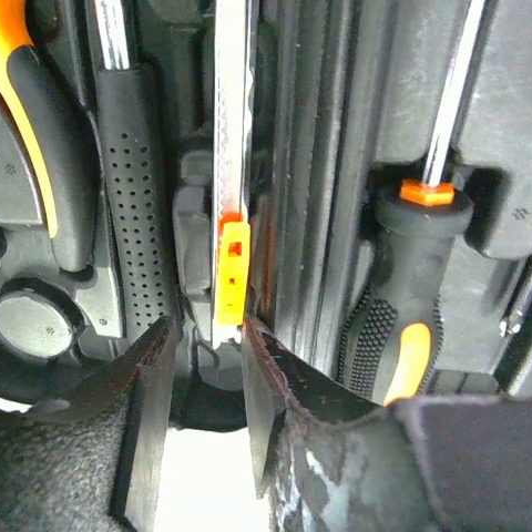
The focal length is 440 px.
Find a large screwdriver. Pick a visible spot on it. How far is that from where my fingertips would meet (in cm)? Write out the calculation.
Where the fingertips would meet: pixel (208, 325), depth ≈ 14.9 cm
Large screwdriver: pixel (391, 338), depth ≈ 13.5 cm
Forward = object depth - fingertip depth = 13.5 - 14.9 = -1.4 cm
Right of the fingertips ≈ 5.8 cm
Down from the fingertips ≈ 0.3 cm
Straight-line distance = √(forward² + right² + down²) = √((-1.4)² + 5.8² + 0.3²) = 6.0 cm
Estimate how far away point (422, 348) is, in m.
0.135
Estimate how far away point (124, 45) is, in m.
0.113
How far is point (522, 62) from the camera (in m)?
0.098
